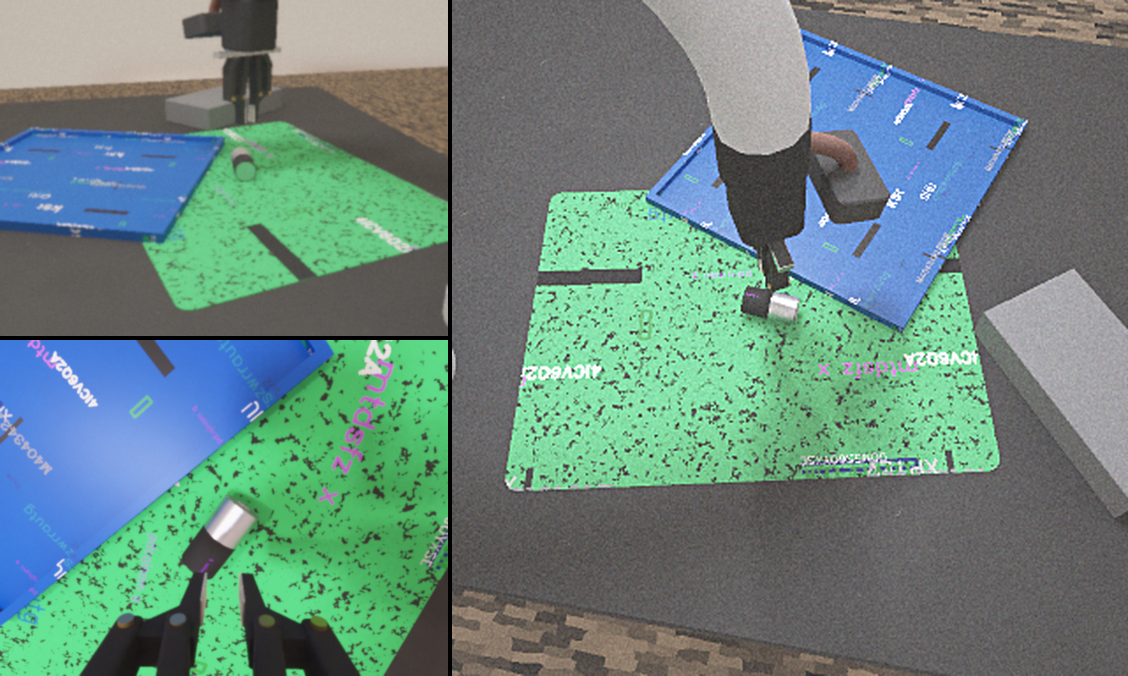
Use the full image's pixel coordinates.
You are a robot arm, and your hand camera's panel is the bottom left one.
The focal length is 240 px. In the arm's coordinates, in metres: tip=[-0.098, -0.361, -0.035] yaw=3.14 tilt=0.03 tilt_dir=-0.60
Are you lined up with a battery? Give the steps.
Battery: pixel (220, 536)
Spot straight below the gripper: (224, 547)
Error right in the picture ~ -0.003 m
Error up in the picture ~ 0.008 m
Picture right, in the arm's axes = (cos(yaw), sin(yaw)) = (cos(3.14), sin(3.14)) = (-1.000, 0.002)
Picture up, in the arm's axes = (-sin(yaw), cos(yaw)) = (-0.002, -1.000)
Move = error right * picture right + error up * picture up = -0.003 * (-1.000, 0.002) + 0.008 * (-0.002, -1.000) = (0.003, -0.008) m
New position = tip + move = (-0.098, -0.361) + (0.003, -0.008) = (-0.095, -0.369) m
Distance to move = sqrt(0.003**2 + (-0.008)**2) = 0.009 m
Lined up (within 0.02 m)? 0.009 < 0.02, so yes
